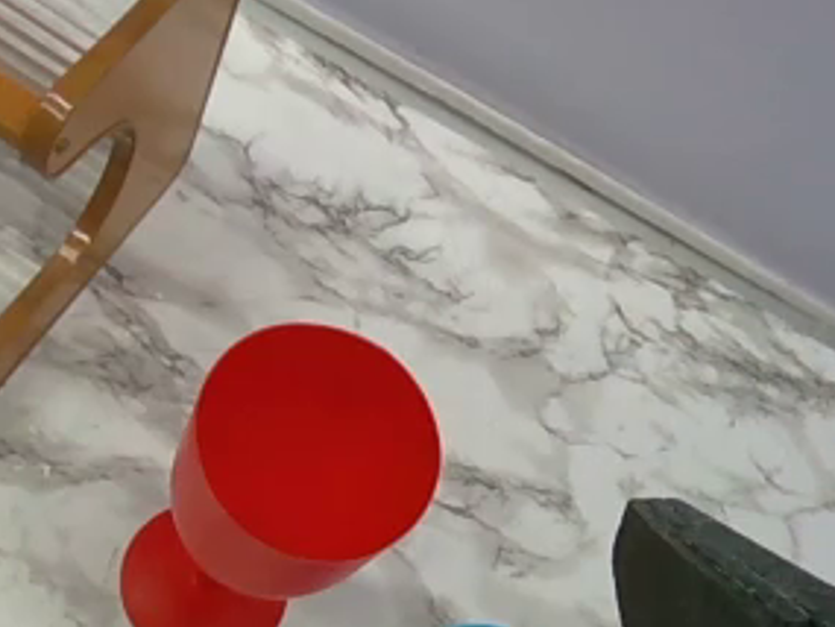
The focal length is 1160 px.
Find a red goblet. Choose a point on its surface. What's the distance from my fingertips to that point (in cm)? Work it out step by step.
Where the fingertips would meet: pixel (274, 519), depth ≈ 14.9 cm
Red goblet: pixel (306, 467), depth ≈ 36.8 cm
Forward = object depth − fingertip depth = 36.8 − 14.9 = 21.9 cm
Right of the fingertips ≈ 0.0 cm
Down from the fingertips ≈ 1.0 cm
Total distance = √(forward² + right² + down²) = √(21.9² + 0.0² + 1.0²) = 21.9 cm
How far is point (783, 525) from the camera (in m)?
0.62
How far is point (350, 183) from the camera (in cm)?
63.6
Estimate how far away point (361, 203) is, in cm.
63.1
